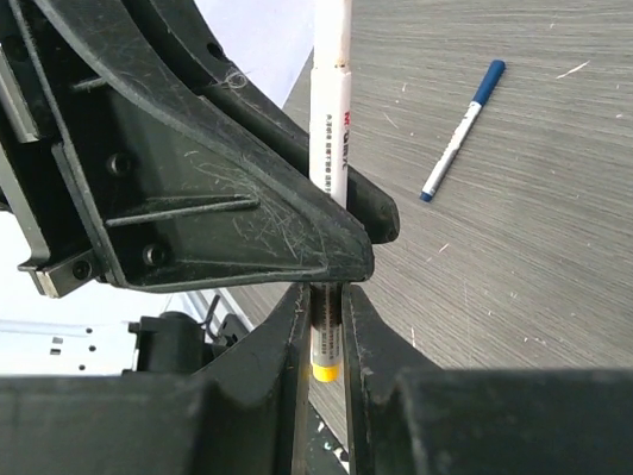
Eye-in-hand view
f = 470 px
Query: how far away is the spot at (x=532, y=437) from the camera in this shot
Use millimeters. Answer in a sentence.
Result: The spot at (x=532, y=437) sits 31 mm from the camera.
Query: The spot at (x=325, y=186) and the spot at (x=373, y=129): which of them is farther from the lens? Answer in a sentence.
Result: Out of the spot at (x=325, y=186) and the spot at (x=373, y=129), the one further from the camera is the spot at (x=373, y=129).
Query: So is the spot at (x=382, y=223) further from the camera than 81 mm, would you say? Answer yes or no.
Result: Yes
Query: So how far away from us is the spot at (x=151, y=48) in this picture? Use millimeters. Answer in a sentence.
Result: The spot at (x=151, y=48) appears at a camera distance of 130 mm.
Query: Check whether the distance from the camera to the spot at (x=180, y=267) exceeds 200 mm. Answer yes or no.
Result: No
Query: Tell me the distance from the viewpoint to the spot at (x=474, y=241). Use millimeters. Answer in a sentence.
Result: The spot at (x=474, y=241) is at a depth of 383 mm.
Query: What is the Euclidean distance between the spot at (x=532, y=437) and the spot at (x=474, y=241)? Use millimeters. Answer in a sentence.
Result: Between the spot at (x=532, y=437) and the spot at (x=474, y=241), the distance is 371 mm.
